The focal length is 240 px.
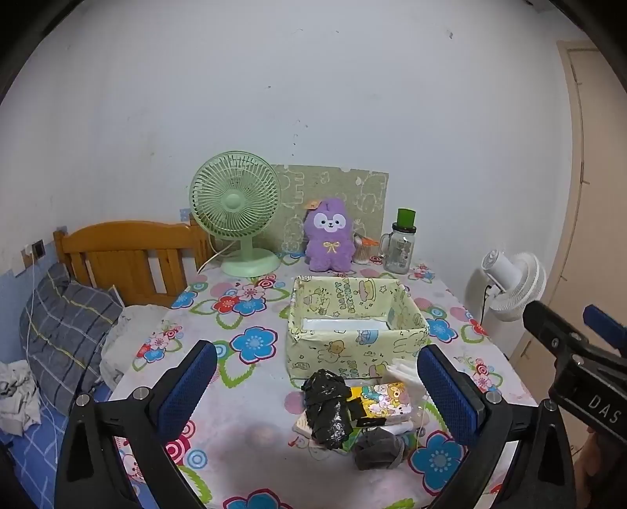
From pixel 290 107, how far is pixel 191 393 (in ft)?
2.434

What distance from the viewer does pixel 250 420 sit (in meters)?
0.265

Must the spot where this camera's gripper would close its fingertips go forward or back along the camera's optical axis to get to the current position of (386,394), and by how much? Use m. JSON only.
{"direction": "forward", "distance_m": 0.117}

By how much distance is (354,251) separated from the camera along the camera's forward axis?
2.253 ft

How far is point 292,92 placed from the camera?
56.5 centimetres

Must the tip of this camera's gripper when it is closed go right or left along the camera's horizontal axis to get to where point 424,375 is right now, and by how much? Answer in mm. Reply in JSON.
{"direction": "right", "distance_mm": 51}

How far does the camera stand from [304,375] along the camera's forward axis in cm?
32.8

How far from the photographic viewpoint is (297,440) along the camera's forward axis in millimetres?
245

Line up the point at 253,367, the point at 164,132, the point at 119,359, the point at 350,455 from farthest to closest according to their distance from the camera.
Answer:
the point at 164,132 → the point at 119,359 → the point at 253,367 → the point at 350,455

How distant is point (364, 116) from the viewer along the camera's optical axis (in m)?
0.608

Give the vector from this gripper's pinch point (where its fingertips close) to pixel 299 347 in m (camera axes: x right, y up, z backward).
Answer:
(-0.020, -0.059, -0.165)

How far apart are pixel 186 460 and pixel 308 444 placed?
15.4 cm

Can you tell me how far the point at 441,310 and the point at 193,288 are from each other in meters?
0.607

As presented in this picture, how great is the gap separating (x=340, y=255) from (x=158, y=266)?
672 mm

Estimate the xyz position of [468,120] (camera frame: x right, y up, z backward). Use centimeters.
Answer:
(53.6, 53.8, -59.0)

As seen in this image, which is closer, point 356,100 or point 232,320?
point 232,320

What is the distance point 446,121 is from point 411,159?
0.206 meters

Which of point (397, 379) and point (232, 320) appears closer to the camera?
point (397, 379)

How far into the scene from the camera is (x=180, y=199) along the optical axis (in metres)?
0.686

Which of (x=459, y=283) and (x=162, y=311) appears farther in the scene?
(x=459, y=283)

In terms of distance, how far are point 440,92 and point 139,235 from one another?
115.8 centimetres

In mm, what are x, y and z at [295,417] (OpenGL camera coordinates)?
(-27, -190, -276)

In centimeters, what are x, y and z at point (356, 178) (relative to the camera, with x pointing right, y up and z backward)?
(12.4, 29.3, -69.8)

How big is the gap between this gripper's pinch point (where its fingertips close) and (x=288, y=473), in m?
0.206

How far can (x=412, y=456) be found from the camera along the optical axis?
21.6 cm

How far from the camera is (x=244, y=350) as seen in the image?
0.386 metres

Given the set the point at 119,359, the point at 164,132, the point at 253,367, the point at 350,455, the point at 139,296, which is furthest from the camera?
the point at 139,296
